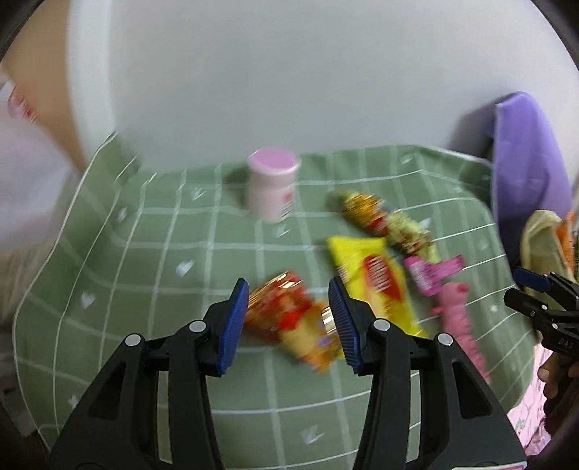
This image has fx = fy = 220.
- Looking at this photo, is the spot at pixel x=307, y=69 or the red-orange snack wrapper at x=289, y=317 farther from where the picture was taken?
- The farther one is the spot at pixel x=307, y=69.
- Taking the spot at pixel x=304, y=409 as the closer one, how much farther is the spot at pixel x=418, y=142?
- Roughly 144 mm.
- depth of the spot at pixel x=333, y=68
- It's about 190 mm away.
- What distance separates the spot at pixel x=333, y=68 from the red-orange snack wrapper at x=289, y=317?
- 245 mm or so.
